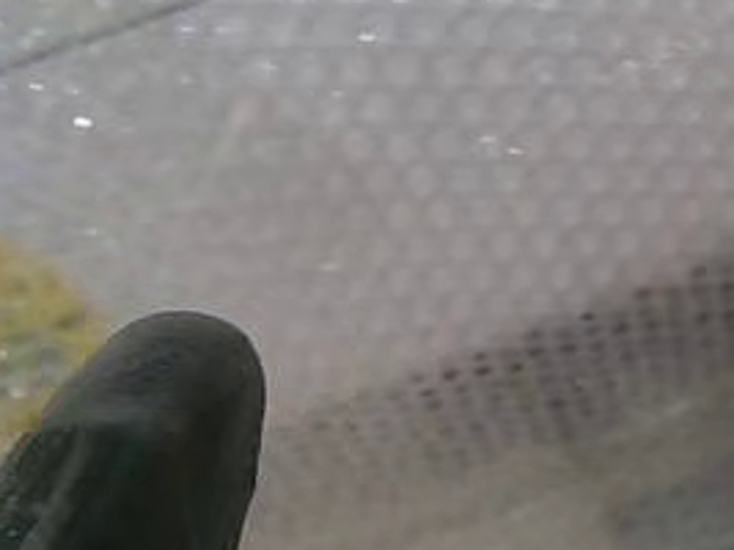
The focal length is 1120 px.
What is the depth value of the point at (202,237), in mm?
Roughly 235 mm from the viewpoint.
Less than 400 mm from the camera: is that where the bubble wrap at (553,147) is? (Y/N)
Y
depth of the point at (1,215)
(in mm)
Its depth is about 228 mm.
Looking at this photo, what's the depth of the point at (114,254), in mm?
The depth is 234 mm.
Where along the depth axis is the point at (463,369), counting from the camera, in mm?
260 mm, roughly.
The point at (180,353) closer than 50 mm to the lens? (Y/N)
N
